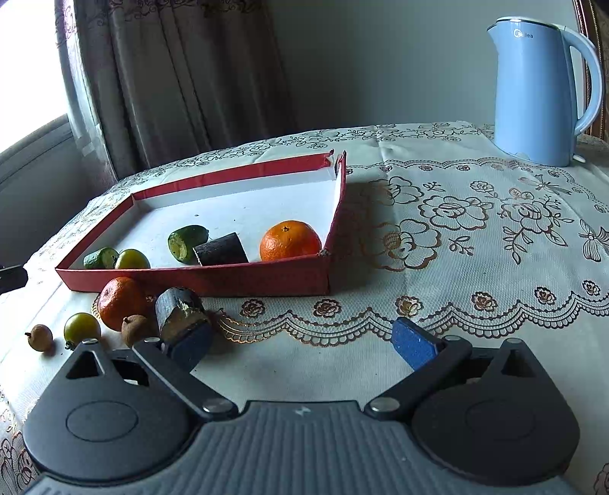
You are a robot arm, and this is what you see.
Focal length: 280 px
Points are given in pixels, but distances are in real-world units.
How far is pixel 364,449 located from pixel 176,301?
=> ~14.9 centimeters
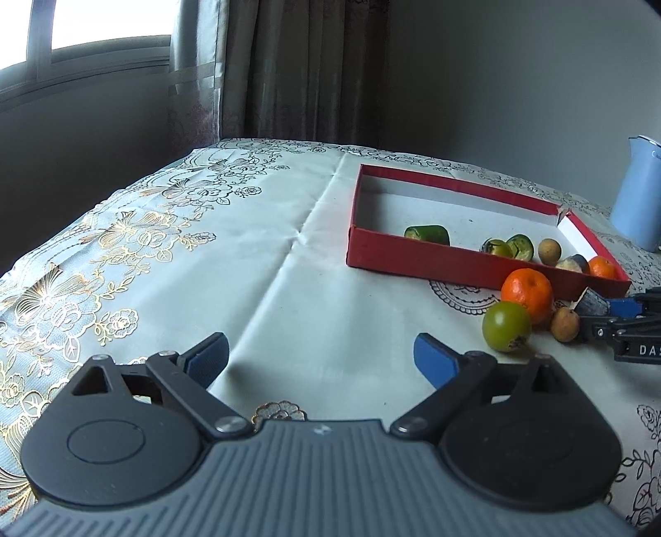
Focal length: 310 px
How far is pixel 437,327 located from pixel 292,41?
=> ~82.7 centimeters
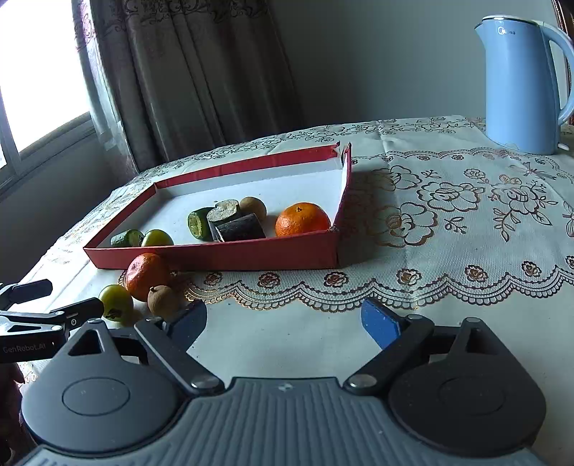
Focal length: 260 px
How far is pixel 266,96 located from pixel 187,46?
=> ~45.9 centimeters
